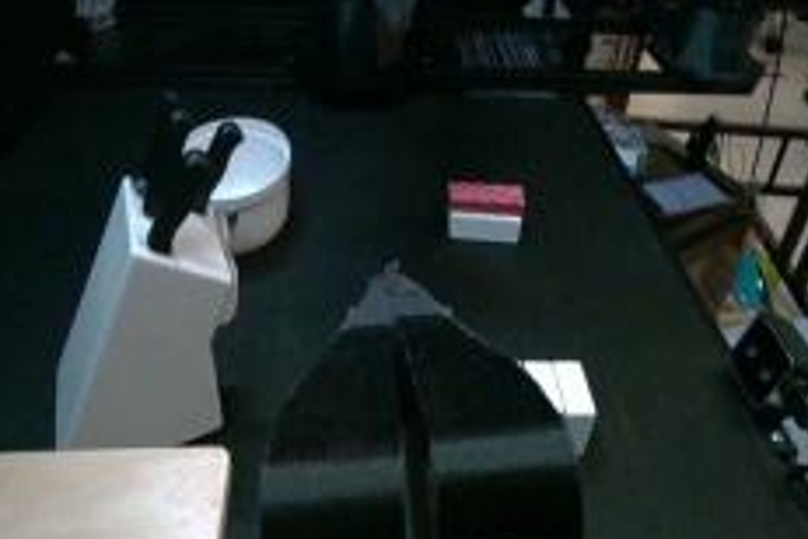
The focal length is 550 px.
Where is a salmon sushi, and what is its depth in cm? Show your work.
Location: (487, 208)
Opposite edges: (449, 213), (522, 213)
Apparent size = 522 - 449 = 73 px
Actual size ≈ 7.0 cm
Distance = focal length * actual size / apparent size = 550 * 7.0 / 73 = 52.7 cm
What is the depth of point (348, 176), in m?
0.59
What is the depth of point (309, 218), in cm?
54.5
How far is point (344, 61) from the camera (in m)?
0.69
